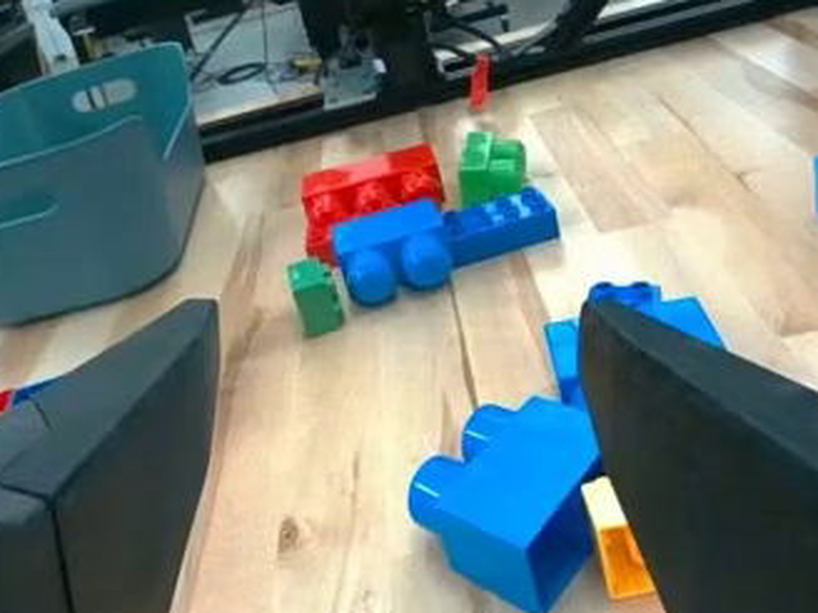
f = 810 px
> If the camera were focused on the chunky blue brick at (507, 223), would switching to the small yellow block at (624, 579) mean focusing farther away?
no
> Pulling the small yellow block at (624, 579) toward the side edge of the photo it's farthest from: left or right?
left
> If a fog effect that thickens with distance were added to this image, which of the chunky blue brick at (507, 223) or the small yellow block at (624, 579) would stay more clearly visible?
the small yellow block
